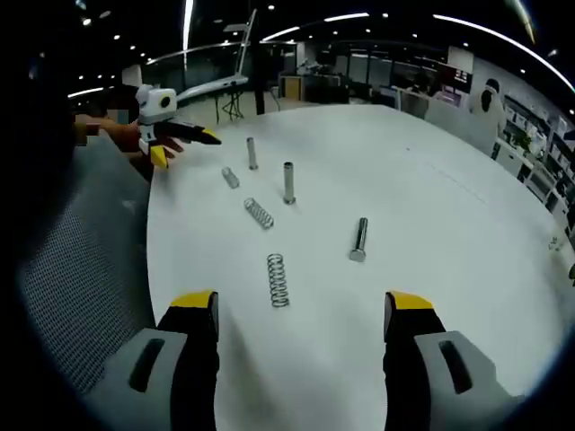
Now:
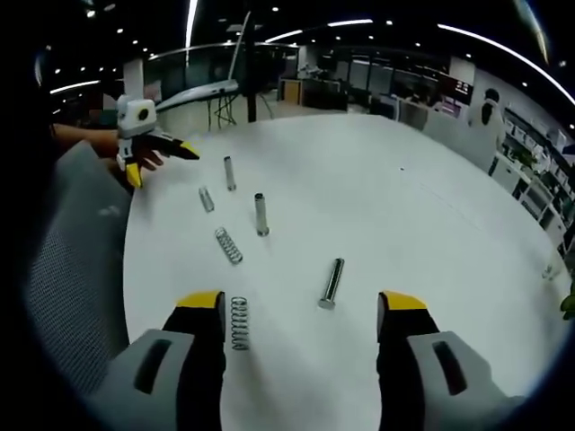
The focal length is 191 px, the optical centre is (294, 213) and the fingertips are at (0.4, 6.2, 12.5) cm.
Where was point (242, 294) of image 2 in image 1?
[277, 252]
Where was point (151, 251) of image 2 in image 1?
[178, 227]
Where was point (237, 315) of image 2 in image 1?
[276, 270]
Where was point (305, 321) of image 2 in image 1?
[337, 275]
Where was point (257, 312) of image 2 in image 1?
[293, 267]
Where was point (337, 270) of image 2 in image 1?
[362, 228]
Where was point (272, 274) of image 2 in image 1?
[303, 234]
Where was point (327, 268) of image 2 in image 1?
[353, 228]
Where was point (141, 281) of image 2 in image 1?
[168, 256]
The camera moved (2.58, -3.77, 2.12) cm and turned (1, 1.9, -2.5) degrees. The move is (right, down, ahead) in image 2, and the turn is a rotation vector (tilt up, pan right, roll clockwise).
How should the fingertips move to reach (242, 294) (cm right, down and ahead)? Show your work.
Same point in image 1: (277, 252)
Lens distortion: too large to triangulate
Estimated depth: about 17.8 cm
Right of the camera: about -5.4 cm
Down from the camera: about 8.4 cm
From the fingertips = (right, down, depth) - fingertips = (-5.4, 8.4, 17.8) - (0.4, 6.2, 12.5) = (-5.8, 2.2, 5.3) cm
Between the fingers? no
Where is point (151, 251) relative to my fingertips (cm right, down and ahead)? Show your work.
Same point in image 1: (178, 227)
Lens distortion: too large to triangulate
Estimated depth: about 20.7 cm
Right of the camera: about -20.0 cm
Down from the camera: about 5.4 cm
From the fingertips = (right, down, depth) - fingertips = (-20.0, 5.4, 20.7) - (0.4, 6.2, 12.5) = (-20.4, -0.8, 8.2) cm
Between the fingers? no
